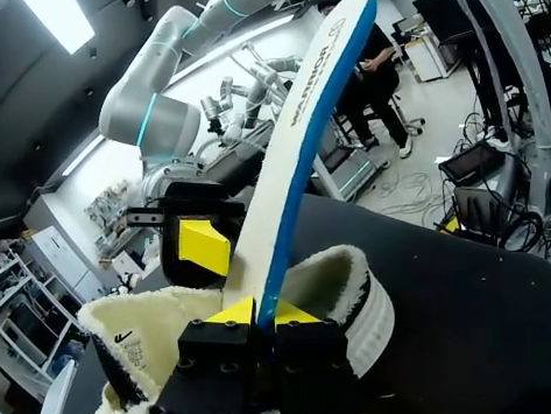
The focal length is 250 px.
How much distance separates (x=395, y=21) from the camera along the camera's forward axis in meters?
4.535

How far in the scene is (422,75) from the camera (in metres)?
2.933

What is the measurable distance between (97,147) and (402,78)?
6.064m

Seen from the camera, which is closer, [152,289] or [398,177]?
[152,289]

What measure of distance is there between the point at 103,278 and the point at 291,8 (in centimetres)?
670.4

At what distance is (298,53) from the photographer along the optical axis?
4280mm

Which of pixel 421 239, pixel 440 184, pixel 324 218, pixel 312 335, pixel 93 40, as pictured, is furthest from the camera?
pixel 93 40

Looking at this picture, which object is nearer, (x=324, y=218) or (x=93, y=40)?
(x=324, y=218)

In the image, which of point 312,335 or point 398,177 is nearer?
point 312,335

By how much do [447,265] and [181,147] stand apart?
363 mm

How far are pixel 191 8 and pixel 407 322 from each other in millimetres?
4905

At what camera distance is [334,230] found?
0.265 metres

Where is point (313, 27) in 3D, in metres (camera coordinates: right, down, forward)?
(0.913, -4.038, 4.431)

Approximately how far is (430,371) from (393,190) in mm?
1664

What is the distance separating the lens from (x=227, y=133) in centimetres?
151.6

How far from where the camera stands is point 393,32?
4.601 metres

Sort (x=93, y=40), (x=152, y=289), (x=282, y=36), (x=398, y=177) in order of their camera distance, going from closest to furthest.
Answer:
(x=152, y=289) < (x=398, y=177) < (x=93, y=40) < (x=282, y=36)

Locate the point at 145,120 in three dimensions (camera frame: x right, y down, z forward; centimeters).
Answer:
(-19.6, -13.2, 32.0)

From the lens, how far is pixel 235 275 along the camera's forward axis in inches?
5.45

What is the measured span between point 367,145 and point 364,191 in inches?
31.44

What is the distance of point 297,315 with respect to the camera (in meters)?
0.103

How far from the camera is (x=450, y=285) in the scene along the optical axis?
12.6 centimetres

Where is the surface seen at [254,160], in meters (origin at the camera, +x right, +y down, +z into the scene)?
(-0.109, -0.245, 1.273)
